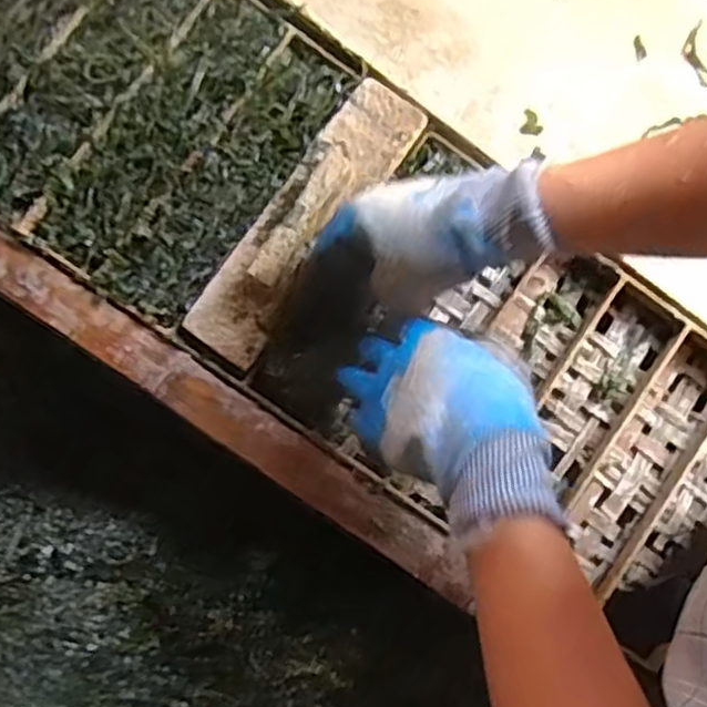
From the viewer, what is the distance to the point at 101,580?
0.566m

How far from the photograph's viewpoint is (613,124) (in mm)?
566

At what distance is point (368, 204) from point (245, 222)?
0.421 feet

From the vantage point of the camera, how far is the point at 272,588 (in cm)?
56.0

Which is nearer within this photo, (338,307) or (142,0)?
(338,307)

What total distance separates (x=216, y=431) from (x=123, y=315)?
10.0 cm

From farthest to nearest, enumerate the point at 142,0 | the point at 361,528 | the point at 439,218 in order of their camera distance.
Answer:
the point at 142,0 → the point at 361,528 → the point at 439,218

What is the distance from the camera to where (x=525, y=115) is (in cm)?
55.9

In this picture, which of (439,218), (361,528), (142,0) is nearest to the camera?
(439,218)

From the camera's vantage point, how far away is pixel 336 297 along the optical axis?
1.684 ft

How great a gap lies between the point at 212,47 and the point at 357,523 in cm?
34.8

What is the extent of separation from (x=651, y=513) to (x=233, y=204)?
37.6 cm

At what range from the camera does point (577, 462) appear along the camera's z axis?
0.539 metres

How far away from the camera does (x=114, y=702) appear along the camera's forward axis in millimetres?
533

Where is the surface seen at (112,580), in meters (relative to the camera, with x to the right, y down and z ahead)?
(-0.176, 0.172, 0.568)

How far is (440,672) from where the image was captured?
0.574 m

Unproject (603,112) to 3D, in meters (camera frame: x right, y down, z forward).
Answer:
(0.192, -0.180, 0.569)

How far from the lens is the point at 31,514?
1.989 feet

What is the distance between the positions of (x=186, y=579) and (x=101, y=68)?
36.7cm

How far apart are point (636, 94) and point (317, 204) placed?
0.268 meters

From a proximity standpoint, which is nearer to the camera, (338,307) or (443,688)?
(338,307)

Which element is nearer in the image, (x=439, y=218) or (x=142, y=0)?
(x=439, y=218)

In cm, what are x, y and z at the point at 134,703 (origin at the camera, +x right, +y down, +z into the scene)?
(-15.5, 25.4, 53.7)
